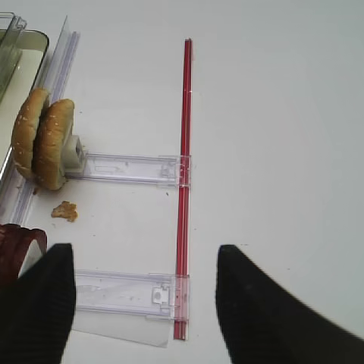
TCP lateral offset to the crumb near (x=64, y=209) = left by 0.081 meters
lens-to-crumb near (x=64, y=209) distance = 0.375 meters
